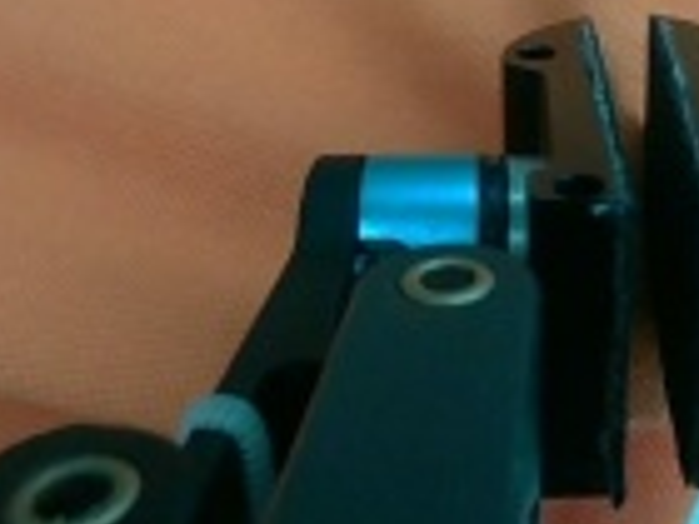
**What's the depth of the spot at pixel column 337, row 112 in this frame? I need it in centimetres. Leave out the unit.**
13.0

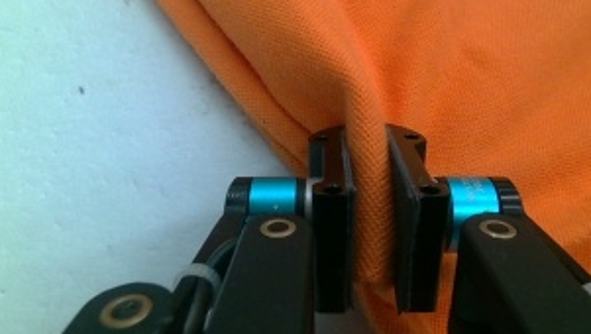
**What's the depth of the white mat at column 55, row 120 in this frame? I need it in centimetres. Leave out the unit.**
12.3

